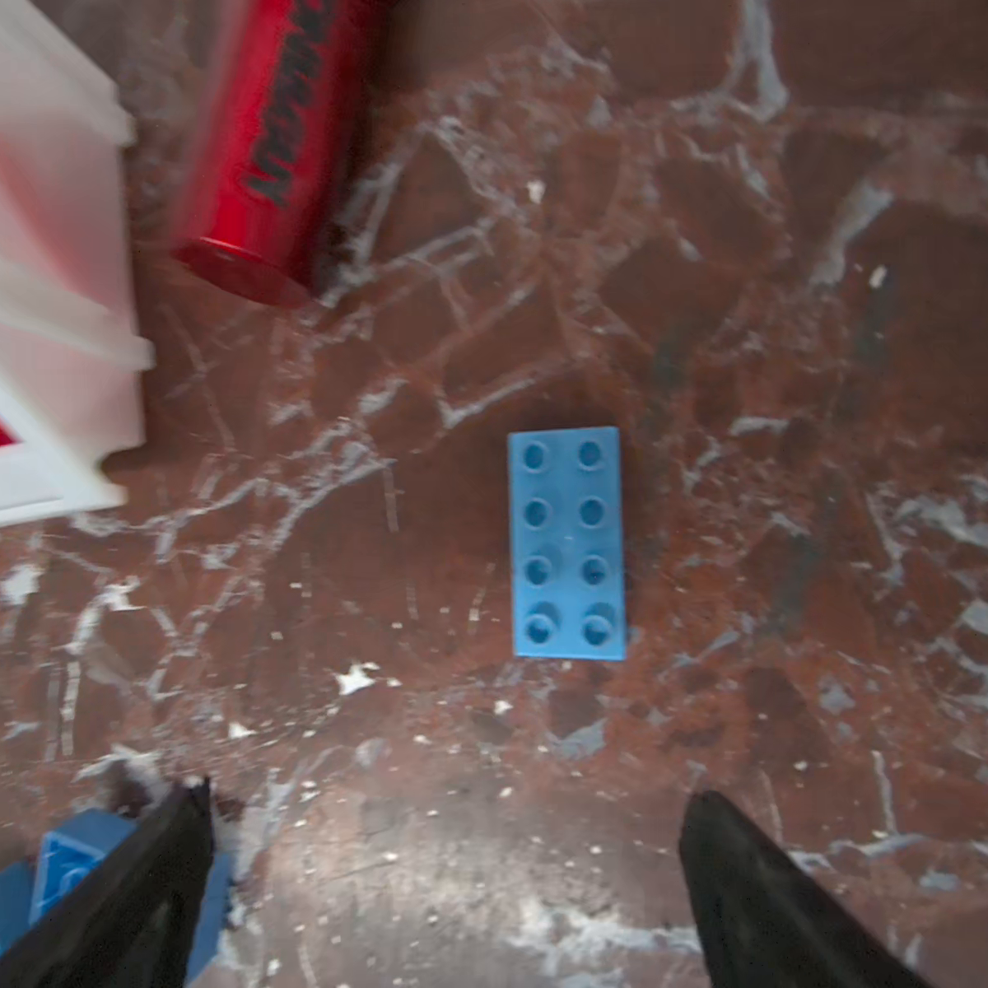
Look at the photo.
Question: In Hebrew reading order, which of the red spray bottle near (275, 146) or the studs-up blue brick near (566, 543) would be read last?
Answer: the red spray bottle

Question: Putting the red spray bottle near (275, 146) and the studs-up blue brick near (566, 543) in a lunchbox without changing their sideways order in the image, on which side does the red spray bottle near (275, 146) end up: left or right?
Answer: left

